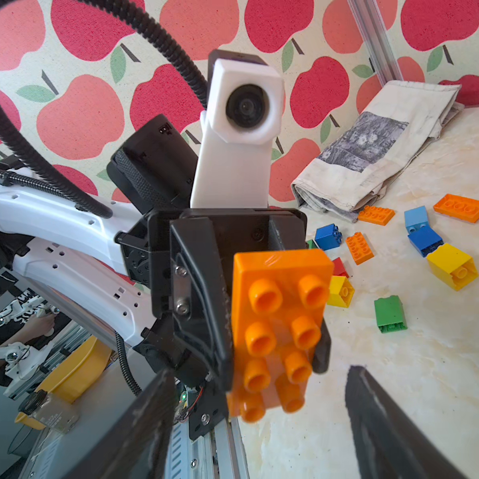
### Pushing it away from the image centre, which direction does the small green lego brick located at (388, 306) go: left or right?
Right.

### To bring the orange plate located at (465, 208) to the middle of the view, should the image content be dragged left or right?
Left.

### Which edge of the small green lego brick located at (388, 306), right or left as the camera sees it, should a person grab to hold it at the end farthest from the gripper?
Right.

